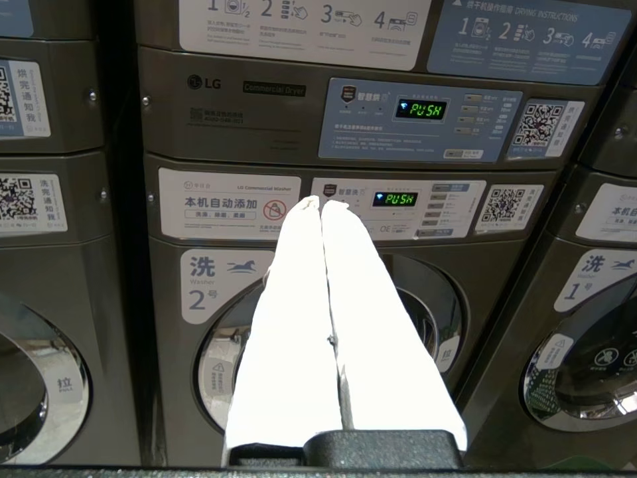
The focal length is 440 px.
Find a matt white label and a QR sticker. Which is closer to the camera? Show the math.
Matt white label: pixel (355, 32), depth: about 50.3 cm
QR sticker: pixel (541, 117), depth: about 62.1 cm
Comparison: 50.3 < 62.1
Answer: matt white label
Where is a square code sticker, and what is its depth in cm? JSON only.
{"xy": [18, 198], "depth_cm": 56.2}
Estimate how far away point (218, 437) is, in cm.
91.1
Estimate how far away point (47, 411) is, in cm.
78.7
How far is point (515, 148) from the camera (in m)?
0.641
